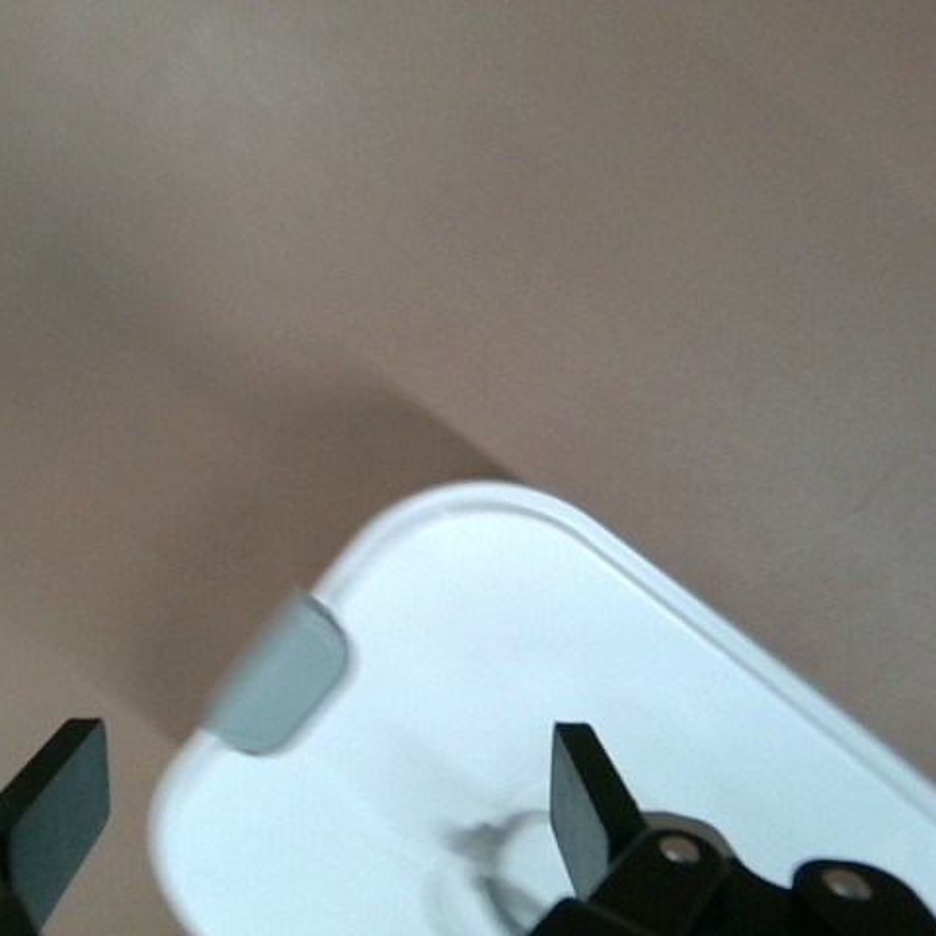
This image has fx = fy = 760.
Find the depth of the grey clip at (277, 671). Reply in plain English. Seen from the camera, the grey clip at (277, 671) lies at a depth of 273 mm.
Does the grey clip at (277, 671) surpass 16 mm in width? yep
